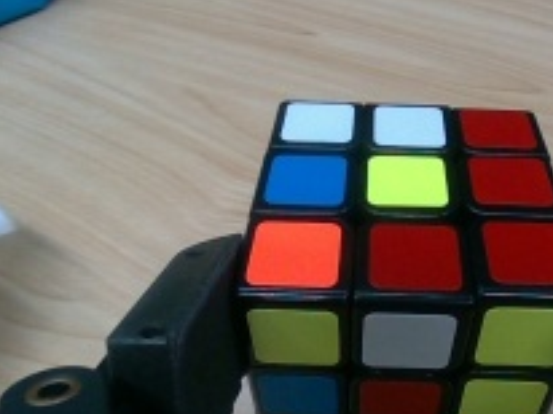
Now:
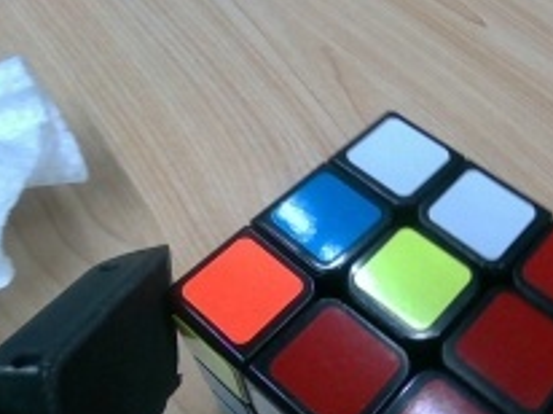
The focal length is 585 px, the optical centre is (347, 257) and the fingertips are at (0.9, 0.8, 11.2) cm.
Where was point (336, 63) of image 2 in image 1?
[203, 98]
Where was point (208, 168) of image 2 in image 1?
[124, 214]
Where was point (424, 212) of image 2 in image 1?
[372, 143]
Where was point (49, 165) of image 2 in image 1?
out of view
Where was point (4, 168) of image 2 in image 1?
out of view
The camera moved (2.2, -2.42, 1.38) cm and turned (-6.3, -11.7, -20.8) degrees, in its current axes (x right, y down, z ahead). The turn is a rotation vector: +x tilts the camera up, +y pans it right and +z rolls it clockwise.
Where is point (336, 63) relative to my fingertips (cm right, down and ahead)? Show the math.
In image 1: (203, 98)
Lens distortion: small
Without the rotation = (203, 98) rotated by (6.3, 11.7, 20.8) degrees = (398, 11)
Parallax in x = 398 - 336 = 62 px
Pixels from centre = 398 - 347 = 51 px
Depth = (focal length · move right - pixels from centre · move ahead) / parallax = (585 · 2.2 - 51 · 1.38) / 62 = (1287 - 70.38) / 62 = 1216.62 / 62 = 19.6 cm
Right of the camera = (x - centre x) · depth / focal length = (336 - 347) · 19.6 / 585 = -0.4 cm
Down from the camera = (y - centre y) · depth / focal length = (63 - 257) · 19.6 / 585 = -6.5 cm
Offset = (right, down, depth) - fingertips = (-0.4, -6.5, 19.6) - (0.9, 0.8, 11.2) = (-1.3, -7.3, 8.4) cm
Between the fingers? no
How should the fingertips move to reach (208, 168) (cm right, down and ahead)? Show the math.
In image 1: (124, 214)
Lens distortion: small
Without the rotation = (124, 214) rotated by (6.3, 11.7, 20.8) degrees = (287, 100)
Parallax in x = 287 - 208 = 79 px
Pixels from centre = 287 - 347 = -60 px
Depth = (focal length · move right - pixels from centre · move ahead) / parallax = (585 · 2.2 - (-60) · 1.38) / 79 = (1287 - (-82.8)) / 79 = 1369.8 / 79 = 17.3 cm
Right of the camera = (x - centre x) · depth / focal length = (208 - 347) · 17.3 / 585 = -4.1 cm
Down from the camera = (y - centre y) · depth / focal length = (168 - 257) · 17.3 / 585 = -2.6 cm
Offset = (right, down, depth) - fingertips = (-4.1, -2.6, 17.3) - (0.9, 0.8, 11.2) = (-5.0, -3.4, 6.1) cm
Between the fingers? no
